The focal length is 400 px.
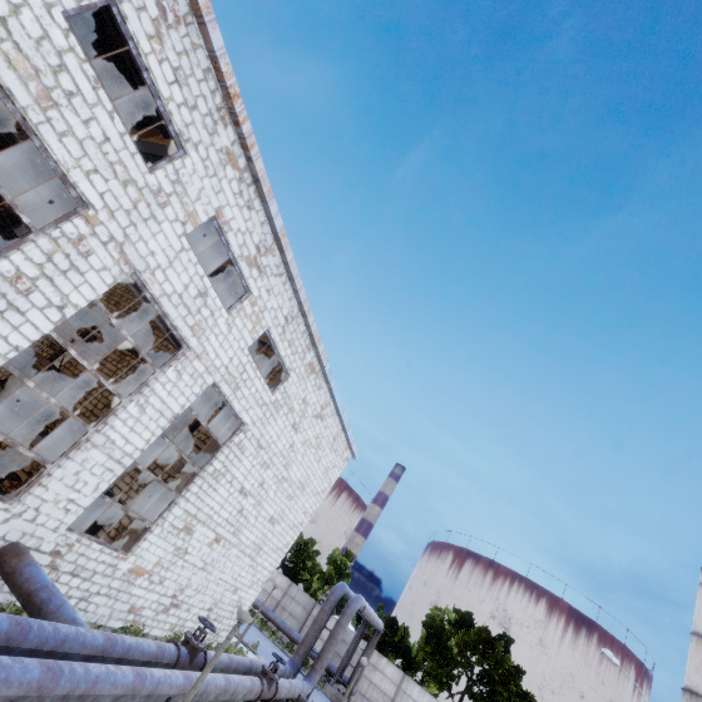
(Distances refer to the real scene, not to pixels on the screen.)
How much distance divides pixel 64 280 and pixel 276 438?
1046 cm

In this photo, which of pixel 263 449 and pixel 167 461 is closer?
pixel 167 461

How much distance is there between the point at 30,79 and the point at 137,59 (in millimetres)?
2047

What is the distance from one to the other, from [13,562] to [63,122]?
9170 millimetres

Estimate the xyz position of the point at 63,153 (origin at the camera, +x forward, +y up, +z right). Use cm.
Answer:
(756, 369, -534)

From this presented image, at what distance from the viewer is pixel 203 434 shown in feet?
53.2

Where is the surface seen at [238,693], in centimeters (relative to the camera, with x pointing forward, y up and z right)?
(1212, -978, -319)

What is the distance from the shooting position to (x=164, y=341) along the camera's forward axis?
1995 centimetres

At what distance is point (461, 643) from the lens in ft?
105

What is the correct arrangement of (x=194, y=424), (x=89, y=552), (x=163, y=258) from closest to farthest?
(x=163, y=258) → (x=89, y=552) → (x=194, y=424)

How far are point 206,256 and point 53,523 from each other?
968 centimetres

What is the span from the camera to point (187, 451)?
15.8 meters

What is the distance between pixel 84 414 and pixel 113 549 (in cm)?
767

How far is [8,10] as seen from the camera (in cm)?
629

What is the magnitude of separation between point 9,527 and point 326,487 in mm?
15680

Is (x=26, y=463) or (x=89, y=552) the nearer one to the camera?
(x=89, y=552)

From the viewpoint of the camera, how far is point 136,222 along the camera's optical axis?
9.11 metres

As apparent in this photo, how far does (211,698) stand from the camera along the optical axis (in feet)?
35.4

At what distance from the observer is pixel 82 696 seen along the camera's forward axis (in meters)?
6.88

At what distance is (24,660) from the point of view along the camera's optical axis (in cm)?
611

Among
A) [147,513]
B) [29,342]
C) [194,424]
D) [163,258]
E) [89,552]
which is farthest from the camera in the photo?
[194,424]

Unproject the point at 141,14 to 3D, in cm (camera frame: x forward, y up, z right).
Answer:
(765, 651, -405)

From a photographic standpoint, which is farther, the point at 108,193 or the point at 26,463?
the point at 26,463
